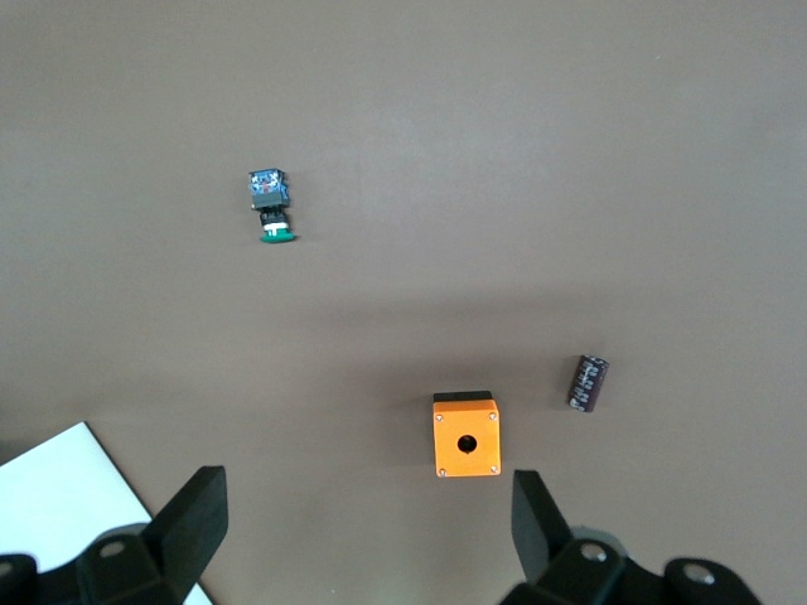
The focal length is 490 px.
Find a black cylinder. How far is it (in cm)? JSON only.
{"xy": [586, 382], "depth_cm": 56.5}
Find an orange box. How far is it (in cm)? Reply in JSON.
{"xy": [468, 436], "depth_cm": 56.6}
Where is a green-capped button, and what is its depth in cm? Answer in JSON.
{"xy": [269, 209], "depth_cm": 55.1}
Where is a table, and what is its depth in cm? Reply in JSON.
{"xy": [367, 528], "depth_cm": 63.8}
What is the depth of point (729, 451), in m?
0.598
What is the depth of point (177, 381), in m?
0.614
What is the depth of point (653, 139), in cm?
53.8
